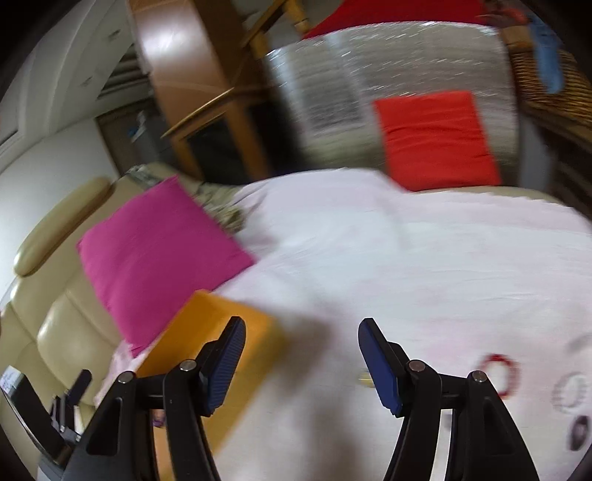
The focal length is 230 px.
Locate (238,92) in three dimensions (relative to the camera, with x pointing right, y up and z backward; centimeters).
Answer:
(-22.6, 62.3, -65.2)

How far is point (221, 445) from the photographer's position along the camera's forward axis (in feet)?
0.685

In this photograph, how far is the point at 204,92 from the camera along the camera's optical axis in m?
0.652

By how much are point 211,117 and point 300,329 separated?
84.3cm

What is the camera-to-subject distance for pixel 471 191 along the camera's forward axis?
51.7cm

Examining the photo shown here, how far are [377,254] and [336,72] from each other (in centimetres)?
75.5

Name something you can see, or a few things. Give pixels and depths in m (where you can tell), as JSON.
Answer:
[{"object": "red bead bracelet", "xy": [500, 375]}, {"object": "sheet", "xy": [407, 259], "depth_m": 0.368}, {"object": "orange box", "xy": [222, 325]}]

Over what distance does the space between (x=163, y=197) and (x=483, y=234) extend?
74.8 centimetres

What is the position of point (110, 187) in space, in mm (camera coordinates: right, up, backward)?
(-734, 282, -619)

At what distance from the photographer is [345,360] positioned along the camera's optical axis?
0.272 metres

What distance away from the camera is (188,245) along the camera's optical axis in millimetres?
471

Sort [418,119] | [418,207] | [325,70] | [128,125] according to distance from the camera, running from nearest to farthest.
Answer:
[418,207] < [418,119] < [325,70] < [128,125]

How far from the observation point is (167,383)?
6.1 centimetres

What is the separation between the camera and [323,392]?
0.802ft

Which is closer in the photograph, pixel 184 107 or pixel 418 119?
pixel 418 119

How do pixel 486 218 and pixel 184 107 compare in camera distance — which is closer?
pixel 486 218

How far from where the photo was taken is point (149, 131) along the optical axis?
9.676 feet

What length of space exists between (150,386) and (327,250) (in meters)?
0.437
